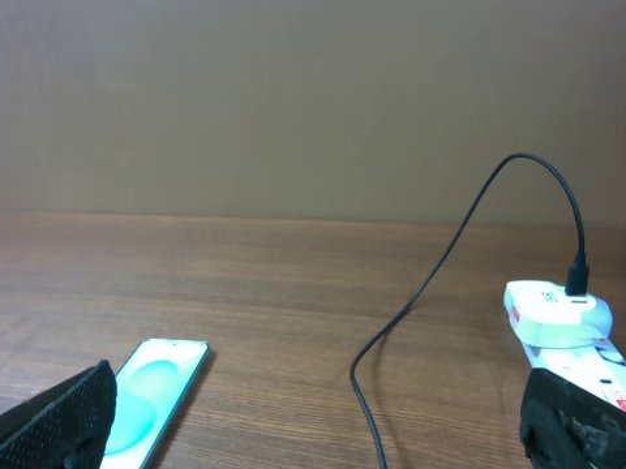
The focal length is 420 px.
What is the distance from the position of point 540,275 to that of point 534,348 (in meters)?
0.16

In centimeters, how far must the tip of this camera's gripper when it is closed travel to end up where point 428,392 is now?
26.7

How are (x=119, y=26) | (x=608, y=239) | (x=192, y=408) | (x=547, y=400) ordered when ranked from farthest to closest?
1. (x=119, y=26)
2. (x=608, y=239)
3. (x=192, y=408)
4. (x=547, y=400)

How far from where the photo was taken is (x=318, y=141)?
23.72 inches

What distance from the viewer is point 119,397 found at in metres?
0.34

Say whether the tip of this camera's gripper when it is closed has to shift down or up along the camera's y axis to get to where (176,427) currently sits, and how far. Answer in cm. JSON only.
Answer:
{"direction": "down", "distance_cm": 10.9}

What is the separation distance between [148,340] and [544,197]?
526 mm

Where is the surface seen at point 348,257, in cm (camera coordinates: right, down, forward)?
(4.6, 2.9, 53.8)

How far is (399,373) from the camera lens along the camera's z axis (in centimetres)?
35.1

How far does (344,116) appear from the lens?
579 millimetres

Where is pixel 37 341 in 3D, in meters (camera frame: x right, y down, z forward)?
(-0.272, 0.106, 0.418)

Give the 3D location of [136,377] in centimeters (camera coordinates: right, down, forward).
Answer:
(-14.8, 12.0, 35.7)

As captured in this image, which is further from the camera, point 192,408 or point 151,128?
point 151,128

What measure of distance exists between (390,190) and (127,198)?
0.43m

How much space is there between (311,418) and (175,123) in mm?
486

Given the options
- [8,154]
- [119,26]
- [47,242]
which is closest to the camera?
[119,26]

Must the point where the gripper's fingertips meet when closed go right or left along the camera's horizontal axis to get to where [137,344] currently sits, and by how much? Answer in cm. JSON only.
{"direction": "left", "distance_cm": 16.9}

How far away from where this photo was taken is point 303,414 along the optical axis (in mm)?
318

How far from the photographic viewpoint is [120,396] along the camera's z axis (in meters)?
0.34

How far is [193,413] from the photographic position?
0.33m

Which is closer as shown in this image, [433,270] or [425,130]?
[433,270]

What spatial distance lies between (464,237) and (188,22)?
0.47m

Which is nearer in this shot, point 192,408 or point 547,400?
point 547,400

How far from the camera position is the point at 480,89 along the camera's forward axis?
0.53 metres

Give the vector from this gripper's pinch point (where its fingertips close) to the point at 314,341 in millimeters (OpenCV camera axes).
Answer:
(1, 65, 299)

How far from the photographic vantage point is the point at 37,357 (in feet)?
1.30

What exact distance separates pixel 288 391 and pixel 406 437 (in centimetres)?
9.8
